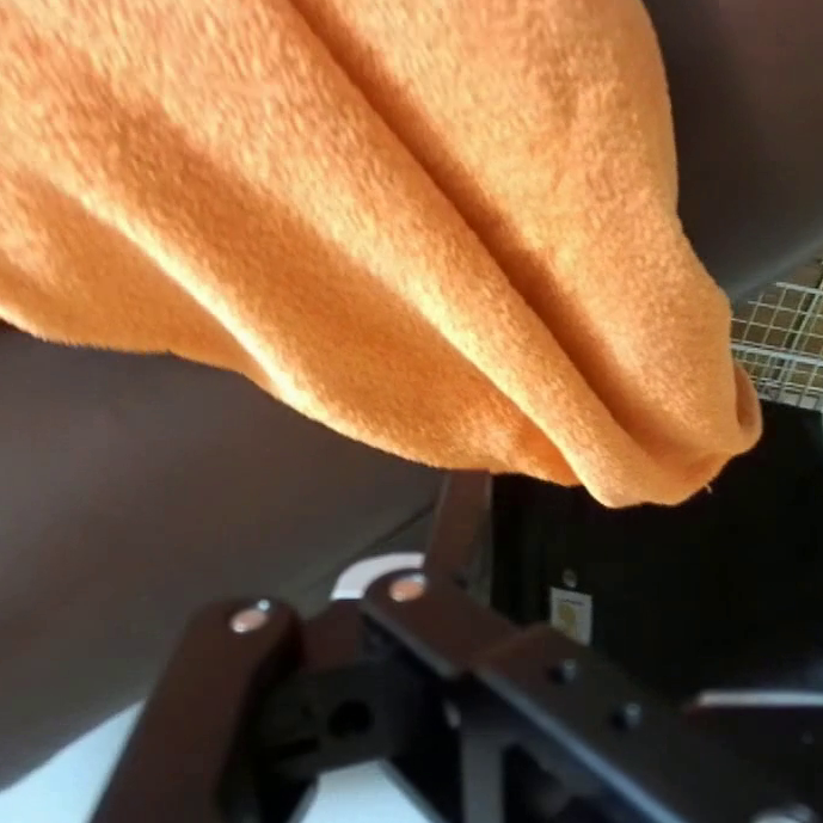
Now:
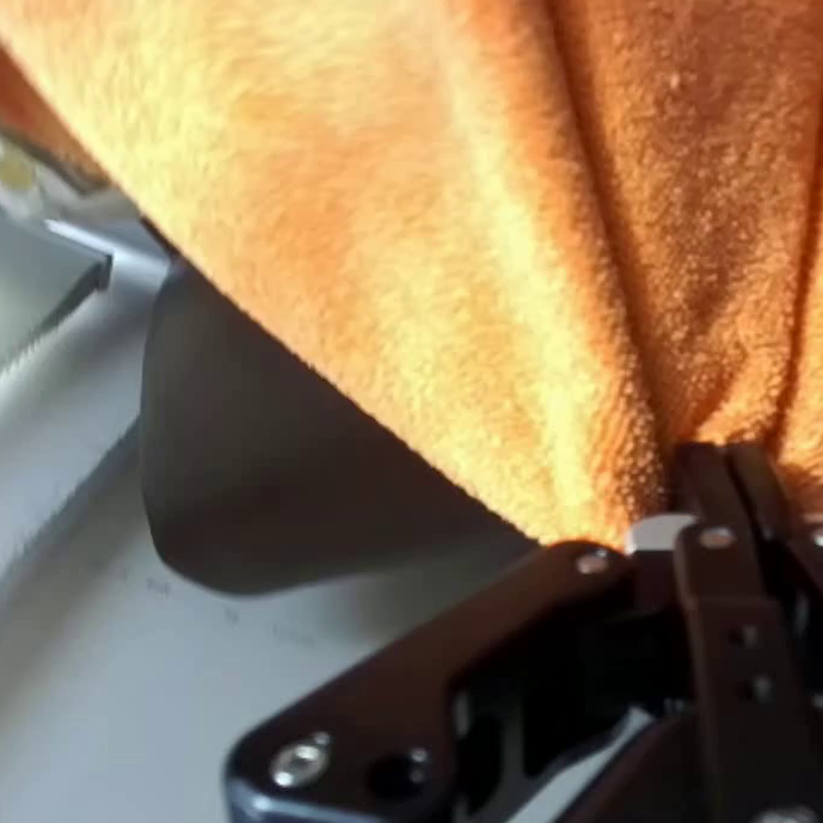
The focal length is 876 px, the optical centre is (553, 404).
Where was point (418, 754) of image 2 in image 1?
on the gripper
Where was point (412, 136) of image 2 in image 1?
out of view
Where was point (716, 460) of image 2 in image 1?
moved
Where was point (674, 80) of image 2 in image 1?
out of view
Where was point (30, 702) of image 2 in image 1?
out of view
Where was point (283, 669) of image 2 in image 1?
out of view
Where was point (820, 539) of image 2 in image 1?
on the gripper
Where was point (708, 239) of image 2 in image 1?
out of view
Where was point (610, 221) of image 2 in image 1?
out of view
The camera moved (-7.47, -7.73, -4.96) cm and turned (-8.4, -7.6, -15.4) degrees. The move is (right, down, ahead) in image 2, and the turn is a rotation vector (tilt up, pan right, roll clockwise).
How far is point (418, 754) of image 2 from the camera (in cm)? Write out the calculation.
Match in image 1: it moves with the camera, so can't triangulate
Depth by eye ~ 8.8 cm
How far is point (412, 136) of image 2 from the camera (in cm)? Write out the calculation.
Match in image 1: out of view, so can't triangulate
Depth by eye ~ 17.5 cm
